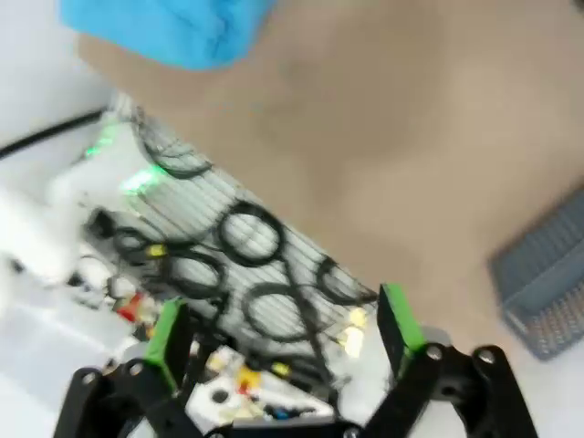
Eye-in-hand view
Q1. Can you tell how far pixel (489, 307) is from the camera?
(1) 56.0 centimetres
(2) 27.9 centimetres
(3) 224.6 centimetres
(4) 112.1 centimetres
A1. 1

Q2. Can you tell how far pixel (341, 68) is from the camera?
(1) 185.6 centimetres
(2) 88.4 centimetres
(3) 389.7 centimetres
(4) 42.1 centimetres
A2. 4

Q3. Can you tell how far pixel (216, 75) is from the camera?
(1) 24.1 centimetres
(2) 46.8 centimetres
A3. 2

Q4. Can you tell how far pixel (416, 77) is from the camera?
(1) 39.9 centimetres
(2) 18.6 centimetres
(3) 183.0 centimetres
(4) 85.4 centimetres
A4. 1

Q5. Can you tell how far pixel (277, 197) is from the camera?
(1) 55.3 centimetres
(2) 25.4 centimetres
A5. 1

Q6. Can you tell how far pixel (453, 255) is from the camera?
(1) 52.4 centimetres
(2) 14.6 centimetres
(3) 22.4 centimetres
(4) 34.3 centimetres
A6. 1

